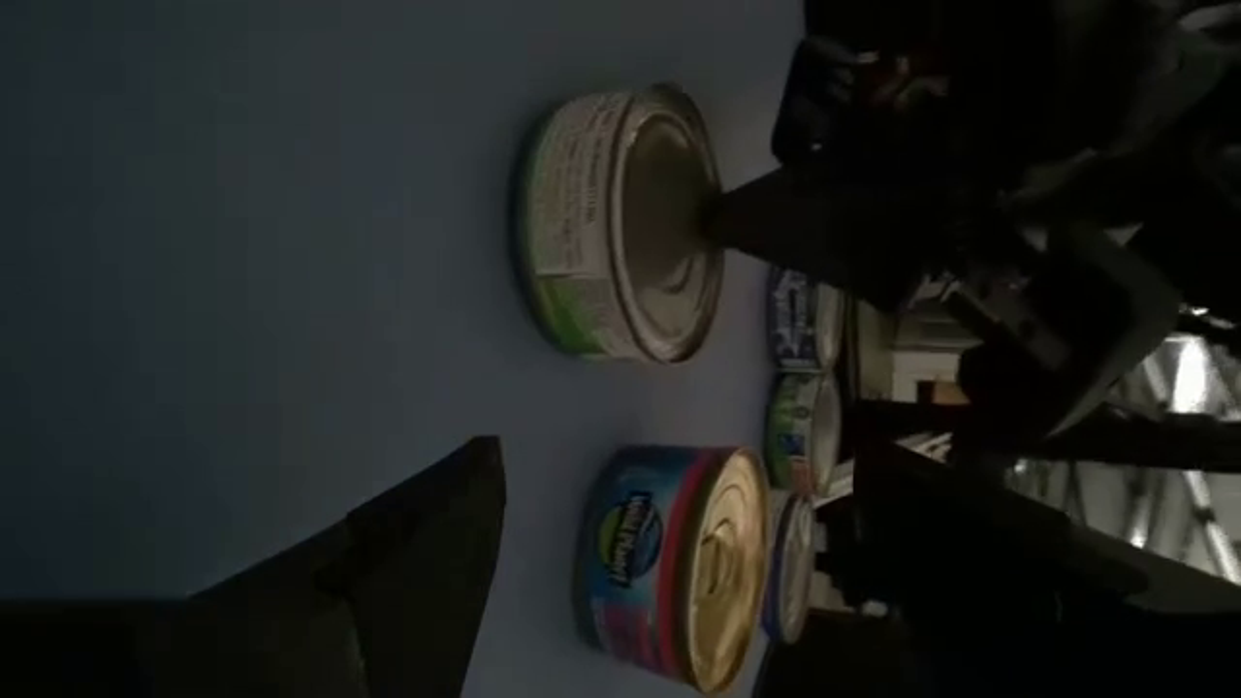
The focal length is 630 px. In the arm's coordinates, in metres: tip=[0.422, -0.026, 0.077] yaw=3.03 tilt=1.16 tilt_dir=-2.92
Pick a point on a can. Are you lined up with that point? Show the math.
Can: pixel (673, 522)
Where the gripper would land if it went straight down: (376, 434)
Error right in the image ≈ 0.080 m
Error up in the image ≈ -0.037 m
Image right, in the arm's axes = (cos(yaw), sin(yaw)) = (cos(3.03), sin(3.03)) = (-0.994, 0.111)
Image up, in the arm's axes = (-sin(yaw), cos(yaw)) = (-0.111, -0.994)
Move = error right × image right + error up × image up = 0.080 × (-0.994, 0.111) + (-0.037) × (-0.111, -0.994) = (-0.075, 0.046) m
Goal = tip + move = (0.422, -0.026) + (-0.075, 0.046) = (0.347, 0.020) m
Distance to move = √((-0.075)² + 0.046²) = 0.088 m
Lined up (within 0.02 m)? 0.088 ≥ 0.02, so no
